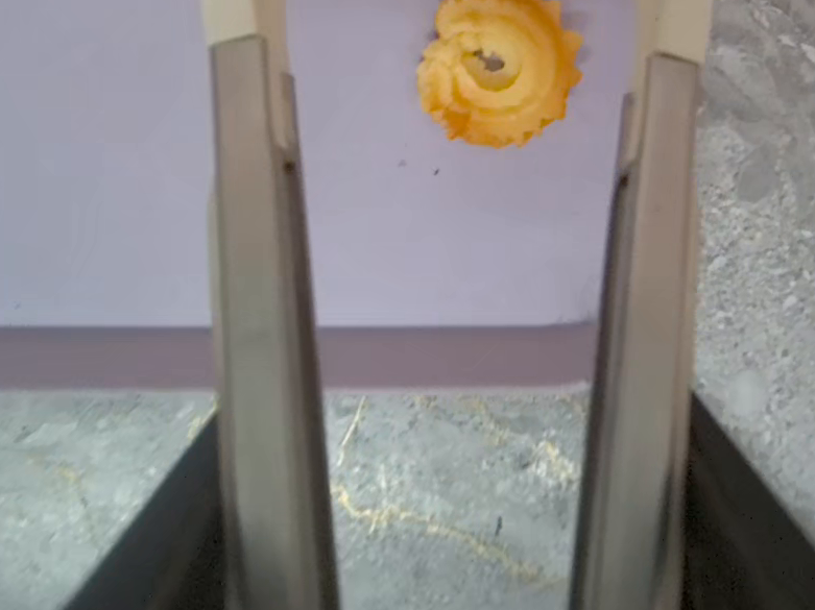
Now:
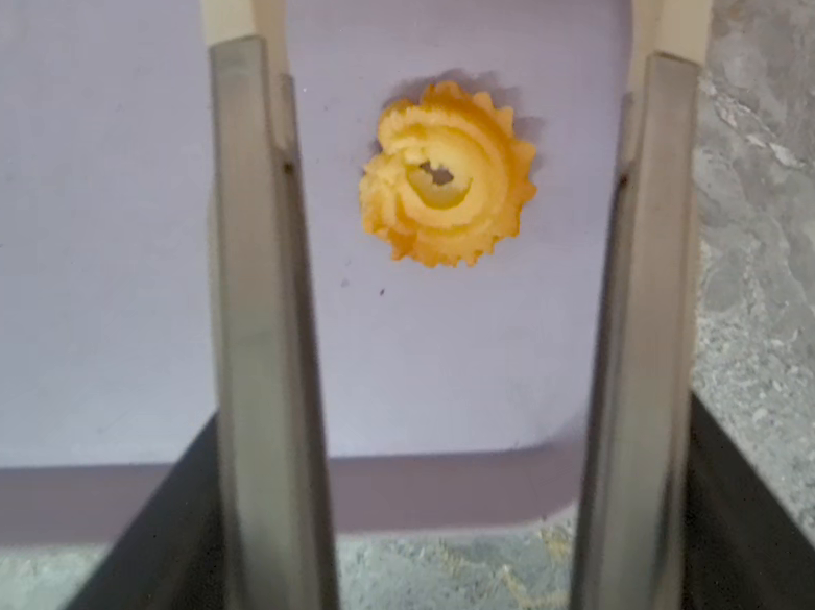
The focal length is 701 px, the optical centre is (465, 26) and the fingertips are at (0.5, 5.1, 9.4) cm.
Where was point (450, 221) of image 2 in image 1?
[501, 102]
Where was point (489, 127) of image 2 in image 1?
[539, 16]
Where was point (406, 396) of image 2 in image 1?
[450, 272]
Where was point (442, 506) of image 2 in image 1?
[489, 370]
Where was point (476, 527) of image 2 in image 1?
[521, 391]
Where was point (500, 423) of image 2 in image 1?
[541, 300]
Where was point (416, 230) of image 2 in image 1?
[471, 110]
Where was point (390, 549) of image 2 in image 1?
[441, 417]
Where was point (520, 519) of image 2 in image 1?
[564, 383]
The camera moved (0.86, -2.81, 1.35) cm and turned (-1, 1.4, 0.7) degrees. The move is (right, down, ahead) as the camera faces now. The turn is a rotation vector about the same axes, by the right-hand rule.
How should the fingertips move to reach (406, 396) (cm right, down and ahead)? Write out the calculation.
In image 1: (450, 272)
Lens distortion: small
With the camera's turn undone = (450, 272) rotated by (1, -1.4, -0.7) degrees = (436, 259)
Parallax in y = 259 - 396 = -137 px
Pixels from centre = 259 - 26 = 233 px
Depth = (focal length * move down - pixels from centre * move ahead) / parallax = (701 * (-2.81) - 233 * 1.35) / (-137) = (-1969.81 - 314.55) / (-137) = -2284.36 / (-137) = 16.7 cm
Right of the camera: about -1.4 cm
Down from the camera: about 8.2 cm
From the fingertips = (right, down, depth) - fingertips = (-1.4, 8.2, 16.7) - (0.5, 5.1, 9.4) = (-1.9, 3.1, 7.3) cm
Between the fingers? no
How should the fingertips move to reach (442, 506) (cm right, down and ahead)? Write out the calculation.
In image 1: (489, 370)
Lens distortion: small
With the camera's turn undone = (489, 370) rotated by (1, -1.4, -0.7) degrees = (476, 355)
Parallax in y = 355 - 506 = -151 px
Pixels from centre = 355 - 26 = 329 px
Depth = (focal length * move down - pixels from centre * move ahead) / parallax = (701 * (-2.81) - 329 * 1.35) / (-151) = (-1969.81 - 444.15) / (-151) = -2413.96 / (-151) = 16.0 cm
Right of the camera: about -0.5 cm
Down from the camera: about 10.3 cm
From the fingertips = (right, down, depth) - fingertips = (-0.5, 10.3, 16.0) - (0.5, 5.1, 9.4) = (-1.0, 5.2, 6.6) cm
Between the fingers? no
